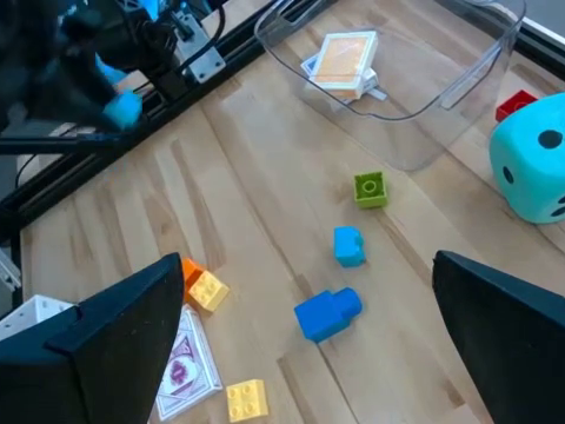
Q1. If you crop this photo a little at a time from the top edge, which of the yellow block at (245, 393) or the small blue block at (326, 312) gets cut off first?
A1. the small blue block

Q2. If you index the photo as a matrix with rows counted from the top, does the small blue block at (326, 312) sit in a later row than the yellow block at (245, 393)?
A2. no

